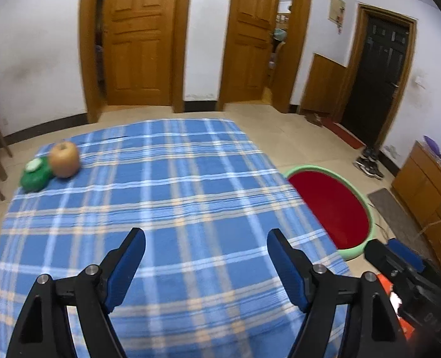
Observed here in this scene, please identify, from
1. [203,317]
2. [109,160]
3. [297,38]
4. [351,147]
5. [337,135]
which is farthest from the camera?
[337,135]

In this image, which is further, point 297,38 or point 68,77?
point 297,38

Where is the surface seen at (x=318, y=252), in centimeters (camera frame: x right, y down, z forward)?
(14.5, 10.7, 24.1)

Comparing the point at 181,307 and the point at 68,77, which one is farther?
the point at 68,77

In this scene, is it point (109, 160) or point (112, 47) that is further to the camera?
point (112, 47)

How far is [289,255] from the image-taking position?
8.5cm

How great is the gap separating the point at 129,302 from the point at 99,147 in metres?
0.33

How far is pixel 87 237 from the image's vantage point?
0.20 metres

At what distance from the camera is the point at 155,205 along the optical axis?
0.879 ft

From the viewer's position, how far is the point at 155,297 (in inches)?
6.75

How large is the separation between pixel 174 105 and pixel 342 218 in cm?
179.5

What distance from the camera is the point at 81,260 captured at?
0.18 m

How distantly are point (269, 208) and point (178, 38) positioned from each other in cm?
172.9

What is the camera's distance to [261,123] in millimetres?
1876

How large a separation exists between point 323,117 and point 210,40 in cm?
191.7

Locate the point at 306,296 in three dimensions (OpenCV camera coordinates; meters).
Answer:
(0.035, 0.047, 0.061)

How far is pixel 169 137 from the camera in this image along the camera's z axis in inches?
16.13

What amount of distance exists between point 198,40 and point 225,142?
152.8cm

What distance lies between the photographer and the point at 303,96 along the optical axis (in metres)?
2.18

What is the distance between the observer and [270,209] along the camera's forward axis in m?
0.29

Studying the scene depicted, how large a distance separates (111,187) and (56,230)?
0.389ft

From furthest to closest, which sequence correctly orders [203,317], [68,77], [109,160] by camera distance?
[68,77]
[109,160]
[203,317]

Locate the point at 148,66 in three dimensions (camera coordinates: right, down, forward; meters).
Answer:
(-0.727, -1.164, 1.620)
